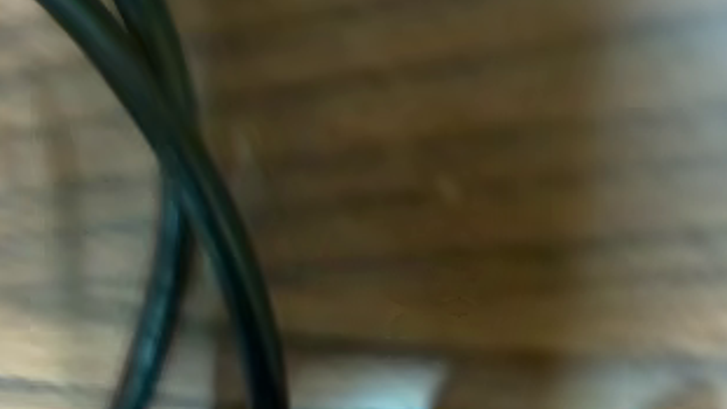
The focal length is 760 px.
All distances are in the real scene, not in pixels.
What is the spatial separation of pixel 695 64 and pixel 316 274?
0.162 feet

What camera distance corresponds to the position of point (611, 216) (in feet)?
0.290

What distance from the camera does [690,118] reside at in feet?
0.277

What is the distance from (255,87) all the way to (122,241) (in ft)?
0.092

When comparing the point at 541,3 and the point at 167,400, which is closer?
the point at 541,3

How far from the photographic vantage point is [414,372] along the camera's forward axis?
0.098 metres

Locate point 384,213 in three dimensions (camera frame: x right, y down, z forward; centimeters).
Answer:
(0.2, 0.1, 9.2)

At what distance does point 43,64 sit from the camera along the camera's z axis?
0.094 meters

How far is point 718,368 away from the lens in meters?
0.091

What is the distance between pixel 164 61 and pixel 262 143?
1.5 centimetres

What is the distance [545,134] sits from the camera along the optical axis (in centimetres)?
8.7

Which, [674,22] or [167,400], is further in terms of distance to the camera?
[167,400]

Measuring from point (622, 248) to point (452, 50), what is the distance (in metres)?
0.030

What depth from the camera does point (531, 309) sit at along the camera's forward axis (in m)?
0.093

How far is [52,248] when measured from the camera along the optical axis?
0.331 feet

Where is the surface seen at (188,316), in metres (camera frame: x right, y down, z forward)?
(-0.024, 0.015, 0.100)

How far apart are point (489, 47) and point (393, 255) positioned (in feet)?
0.089

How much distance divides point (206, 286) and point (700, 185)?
6.1cm

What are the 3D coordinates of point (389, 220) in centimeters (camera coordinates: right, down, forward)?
(0.3, 0.2, 9.3)

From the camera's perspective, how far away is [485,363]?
96 mm
